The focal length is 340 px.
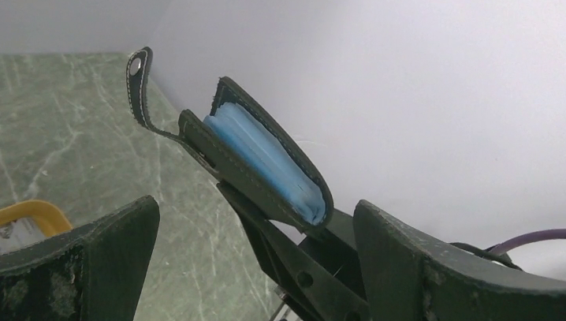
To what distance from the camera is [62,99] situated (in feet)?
2.095

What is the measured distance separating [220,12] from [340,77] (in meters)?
0.315

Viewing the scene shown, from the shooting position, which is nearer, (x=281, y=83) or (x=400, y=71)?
(x=400, y=71)

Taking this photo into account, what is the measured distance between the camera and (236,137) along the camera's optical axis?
0.143 metres

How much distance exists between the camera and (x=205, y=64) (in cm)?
82.0

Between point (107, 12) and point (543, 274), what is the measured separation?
1028mm

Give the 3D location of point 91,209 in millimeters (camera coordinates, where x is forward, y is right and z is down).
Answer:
(555, -323, 82)

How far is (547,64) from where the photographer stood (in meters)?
0.551

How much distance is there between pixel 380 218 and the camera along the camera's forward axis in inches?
4.52

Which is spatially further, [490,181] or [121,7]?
[121,7]

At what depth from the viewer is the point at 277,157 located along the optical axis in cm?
14.7

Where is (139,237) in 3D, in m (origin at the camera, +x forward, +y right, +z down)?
(0.125, -0.054, 0.029)

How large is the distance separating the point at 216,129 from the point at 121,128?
2.088ft

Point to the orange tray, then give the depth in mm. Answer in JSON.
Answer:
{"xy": [26, 210], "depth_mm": 465}

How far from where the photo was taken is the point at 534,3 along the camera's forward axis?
533 millimetres

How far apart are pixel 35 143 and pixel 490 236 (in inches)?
32.96

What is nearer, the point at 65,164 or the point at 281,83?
the point at 65,164

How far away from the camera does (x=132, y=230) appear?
0.386 ft
